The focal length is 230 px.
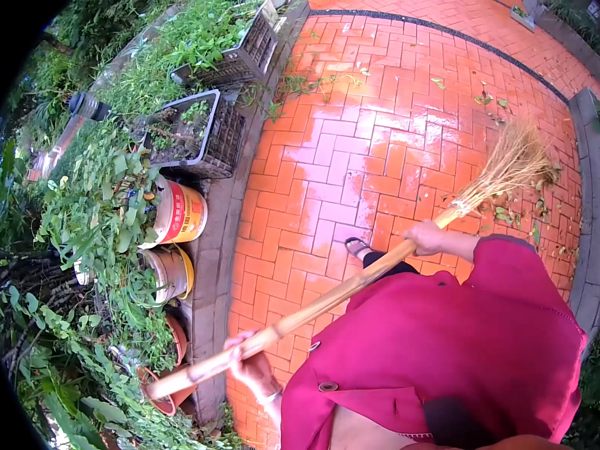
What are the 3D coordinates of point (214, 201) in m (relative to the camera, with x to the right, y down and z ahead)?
(-0.449, -0.122, 1.145)

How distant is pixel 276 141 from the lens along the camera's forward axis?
4.420ft

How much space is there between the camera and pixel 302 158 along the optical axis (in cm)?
129.0

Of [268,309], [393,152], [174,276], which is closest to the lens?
[174,276]

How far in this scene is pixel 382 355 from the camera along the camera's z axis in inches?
7.29

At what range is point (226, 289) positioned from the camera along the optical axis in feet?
4.499

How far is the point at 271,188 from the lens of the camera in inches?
52.41

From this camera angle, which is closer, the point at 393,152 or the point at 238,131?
the point at 238,131

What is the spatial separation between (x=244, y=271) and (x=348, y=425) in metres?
1.281

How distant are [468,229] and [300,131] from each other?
1099mm

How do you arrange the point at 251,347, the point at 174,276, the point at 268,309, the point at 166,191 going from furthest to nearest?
the point at 268,309, the point at 174,276, the point at 166,191, the point at 251,347

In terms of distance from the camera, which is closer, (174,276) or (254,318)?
(174,276)

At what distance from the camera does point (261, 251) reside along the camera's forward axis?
4.389 ft

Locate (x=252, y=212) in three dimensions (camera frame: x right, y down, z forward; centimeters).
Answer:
(-28.4, -7.8, 136.6)

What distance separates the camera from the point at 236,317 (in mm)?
1372

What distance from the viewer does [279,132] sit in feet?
4.393

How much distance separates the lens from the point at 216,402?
1267 mm

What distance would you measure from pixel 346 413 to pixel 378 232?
1.043 m

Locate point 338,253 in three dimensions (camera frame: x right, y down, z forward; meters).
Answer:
(0.212, 0.156, 1.259)

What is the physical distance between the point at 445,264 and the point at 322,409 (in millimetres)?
1104

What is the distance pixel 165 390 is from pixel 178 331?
0.812m

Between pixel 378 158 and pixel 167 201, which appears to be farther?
pixel 378 158

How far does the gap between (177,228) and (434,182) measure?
1251mm
